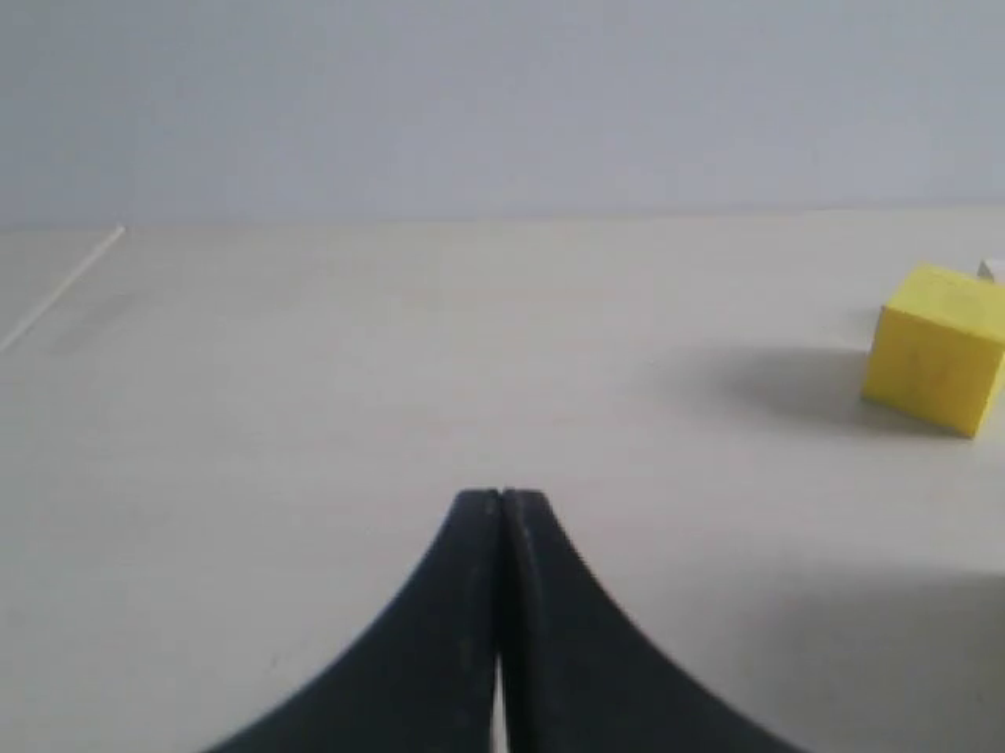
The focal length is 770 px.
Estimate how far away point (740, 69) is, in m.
0.602
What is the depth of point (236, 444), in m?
0.435
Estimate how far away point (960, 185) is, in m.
0.647
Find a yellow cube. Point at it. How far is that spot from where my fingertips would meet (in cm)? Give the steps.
Where the fingertips would meet: pixel (510, 547), depth ≈ 12.0 cm
Yellow cube: pixel (936, 369), depth ≈ 40.7 cm
Forward = object depth − fingertip depth = 40.7 − 12.0 = 28.7 cm
Right of the fingertips ≈ 22.6 cm
Down from the fingertips ≈ -1.7 cm
Straight-line distance = √(forward² + right² + down²) = √(28.7² + 22.6² + (-1.7)²) = 36.6 cm
